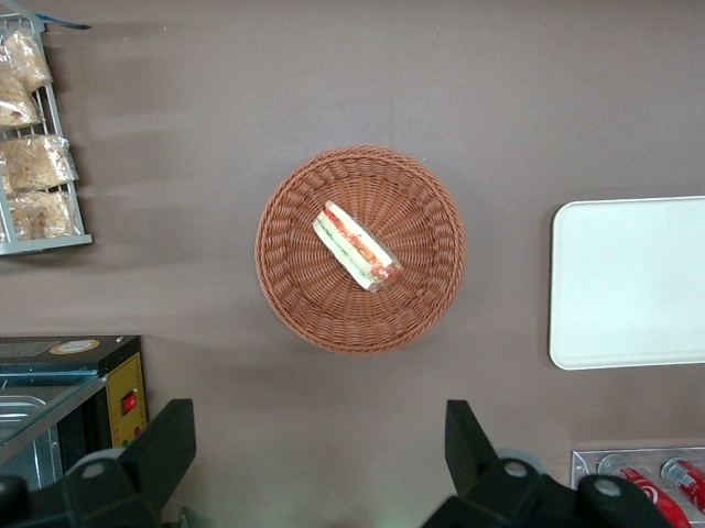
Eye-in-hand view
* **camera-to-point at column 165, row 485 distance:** 12.2 centimeters
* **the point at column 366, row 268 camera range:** 54.3 centimeters
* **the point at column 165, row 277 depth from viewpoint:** 62.4 centimeters
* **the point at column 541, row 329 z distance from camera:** 64.8 centimeters
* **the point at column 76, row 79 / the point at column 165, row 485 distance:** 64.2 centimeters
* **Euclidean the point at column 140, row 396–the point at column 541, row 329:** 61.1 centimeters
